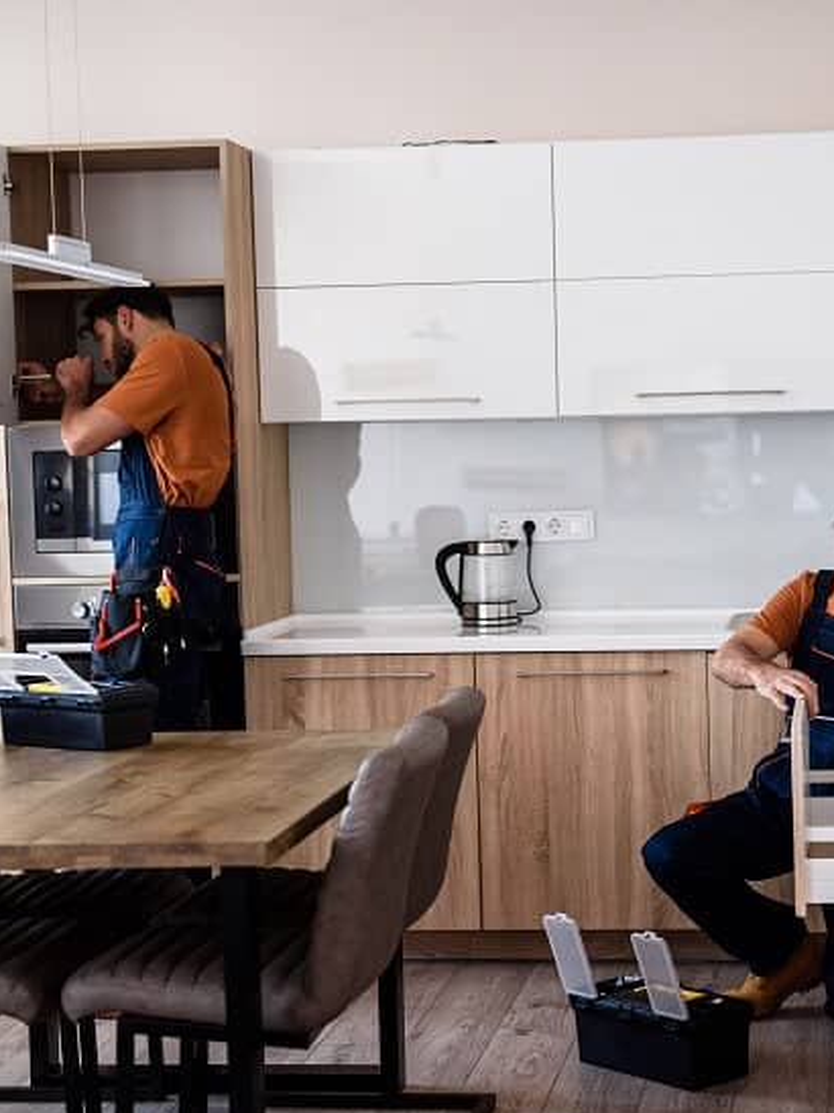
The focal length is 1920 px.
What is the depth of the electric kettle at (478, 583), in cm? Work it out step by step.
Endpoints: (434, 570), (522, 570)
Physical size: about 22.4 cm
Size in pixels = 522 - 434 = 88 px
Distance = focal length * physical size / size in pixels = 1920 * 22.4 / 88 = 488.7 cm
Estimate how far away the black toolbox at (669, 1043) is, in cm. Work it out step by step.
Endpoints: (573, 1016), (749, 1048)
Physical size: about 35.4 cm
Size in pixels = sqrt((749 - 573)^2 + (1048 - 1016)^2) = 179 px
Distance = focal length * physical size / size in pixels = 1920 * 35.4 / 179 = 379.7 cm
